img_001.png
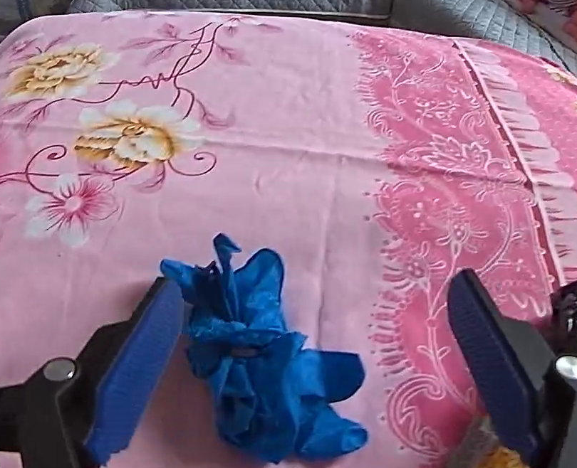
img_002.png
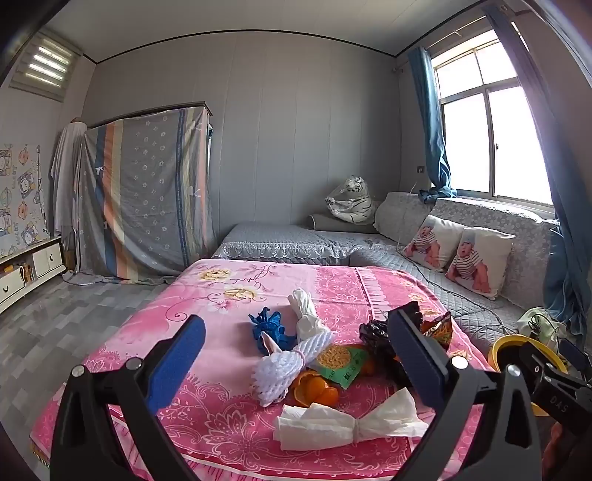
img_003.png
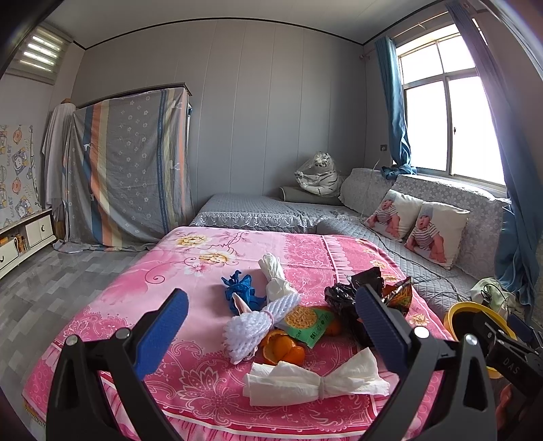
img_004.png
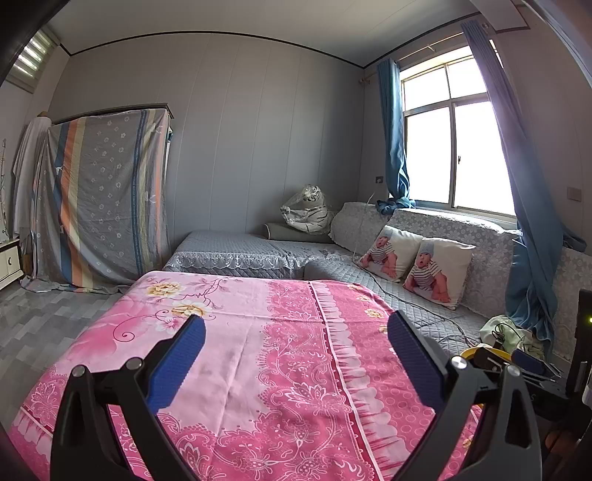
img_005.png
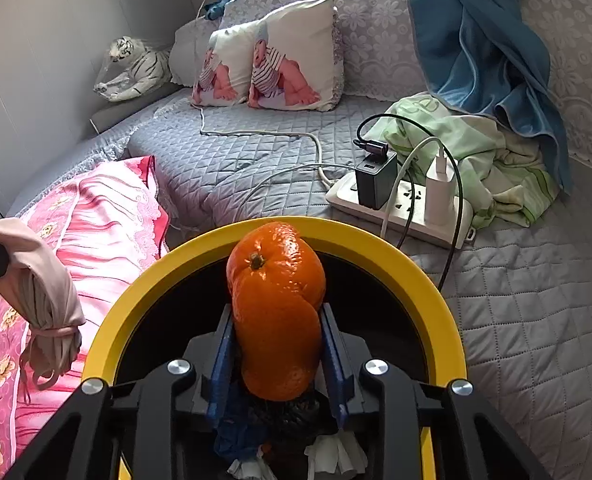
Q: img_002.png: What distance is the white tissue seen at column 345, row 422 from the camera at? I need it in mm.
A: 179 mm
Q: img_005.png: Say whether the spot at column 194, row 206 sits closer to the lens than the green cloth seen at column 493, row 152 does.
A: No
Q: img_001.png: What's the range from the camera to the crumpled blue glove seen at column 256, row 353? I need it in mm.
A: 186 mm
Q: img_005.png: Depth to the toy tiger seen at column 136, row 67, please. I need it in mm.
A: 1593 mm
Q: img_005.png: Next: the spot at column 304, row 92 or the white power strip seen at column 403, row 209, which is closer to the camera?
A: The white power strip seen at column 403, row 209
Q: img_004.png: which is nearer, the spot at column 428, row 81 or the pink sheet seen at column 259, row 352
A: The pink sheet seen at column 259, row 352
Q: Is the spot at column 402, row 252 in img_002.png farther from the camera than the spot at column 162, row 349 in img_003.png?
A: Yes
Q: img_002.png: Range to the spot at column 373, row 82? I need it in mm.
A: 2196 mm
